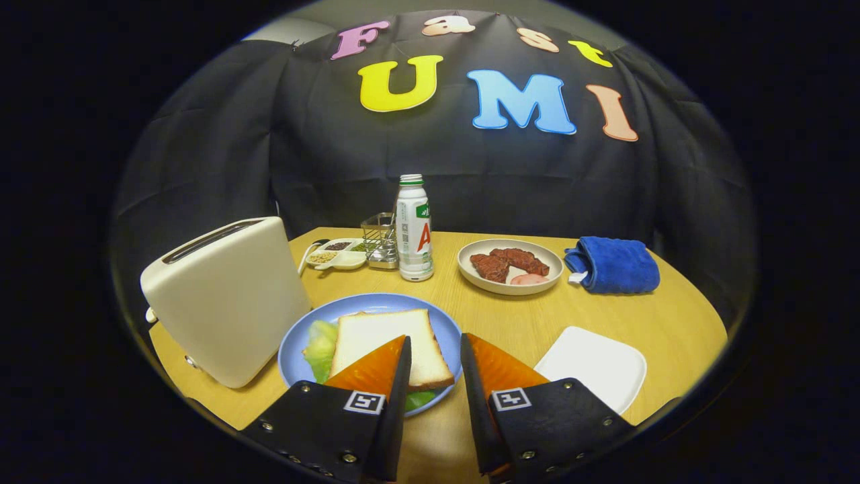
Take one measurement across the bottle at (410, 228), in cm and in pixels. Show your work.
Physical size ≈ 5.6 cm
Edge pixels: (395, 229), (430, 227)
Size in pixels = √((430 - 395)² + (229 - 227)²) = 35 px
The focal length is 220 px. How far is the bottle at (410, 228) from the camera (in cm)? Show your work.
Distance from the camera = focal length · physical size / size in pixels = 220 · 5.6 / 35 = 35.2 cm
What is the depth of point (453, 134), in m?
0.58
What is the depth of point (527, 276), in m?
0.36
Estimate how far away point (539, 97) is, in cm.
48.2
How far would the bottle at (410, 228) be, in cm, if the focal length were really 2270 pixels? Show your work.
Distance from the camera = focal length · physical size / size in pixels = 2270 · 5.6 / 35 = 363.2 cm
